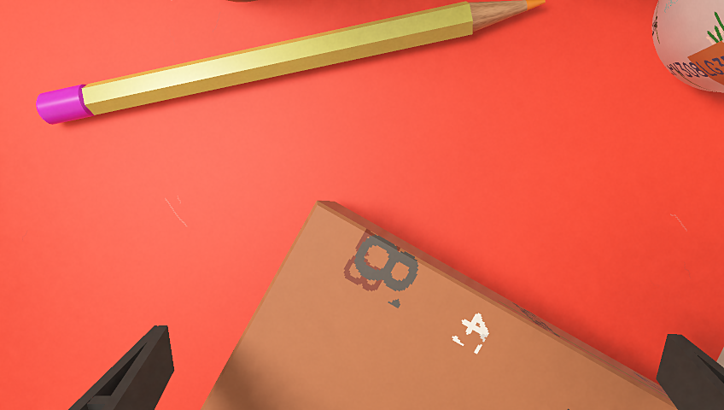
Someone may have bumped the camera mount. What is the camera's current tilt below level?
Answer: 85°
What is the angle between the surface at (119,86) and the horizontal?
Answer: 0°
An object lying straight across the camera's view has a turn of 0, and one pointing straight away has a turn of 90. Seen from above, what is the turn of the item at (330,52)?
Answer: 11°
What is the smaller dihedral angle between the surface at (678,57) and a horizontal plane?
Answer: 78°
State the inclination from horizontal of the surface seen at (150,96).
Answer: 60°
